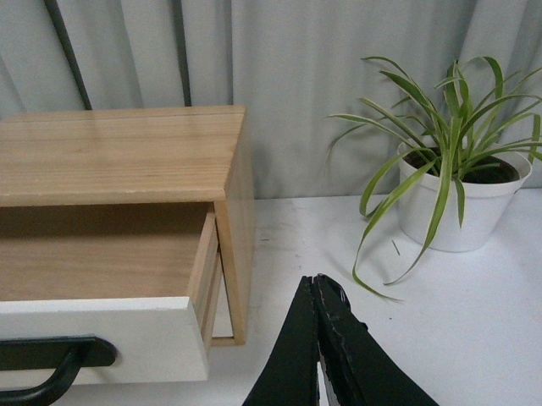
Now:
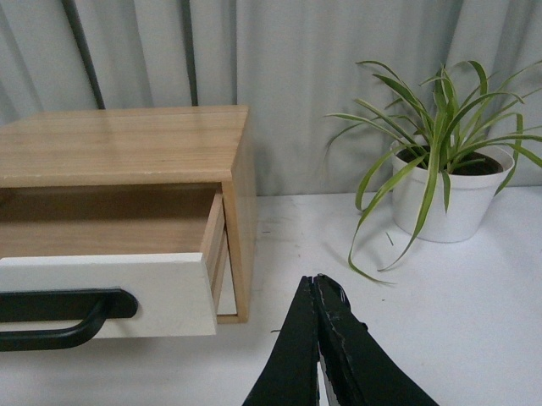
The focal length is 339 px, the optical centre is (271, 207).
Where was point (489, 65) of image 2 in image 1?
[505, 61]
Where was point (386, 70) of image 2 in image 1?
[394, 66]
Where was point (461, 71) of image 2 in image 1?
[475, 67]
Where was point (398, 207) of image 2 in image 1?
[405, 212]
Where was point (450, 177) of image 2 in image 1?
[464, 185]
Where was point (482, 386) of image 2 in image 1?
out of view
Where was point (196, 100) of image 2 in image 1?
[189, 99]
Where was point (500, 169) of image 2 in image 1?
[516, 175]
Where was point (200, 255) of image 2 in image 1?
[186, 299]
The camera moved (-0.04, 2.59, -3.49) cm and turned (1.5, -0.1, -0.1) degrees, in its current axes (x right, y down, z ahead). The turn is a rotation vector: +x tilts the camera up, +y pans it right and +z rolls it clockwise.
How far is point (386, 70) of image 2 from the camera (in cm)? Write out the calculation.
In image 1: (394, 66)
Lens distortion: small
Without the rotation = (394, 66) rotated by (-1.5, 0.1, 0.1) degrees = (394, 76)
Shift in x = 394 − 386 = 8 px, too small to triangulate
Depth by eye ≈ 56.8 cm
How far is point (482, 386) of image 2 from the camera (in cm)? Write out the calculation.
In image 1: out of view, so can't triangulate
Depth by eye ≈ 34.9 cm
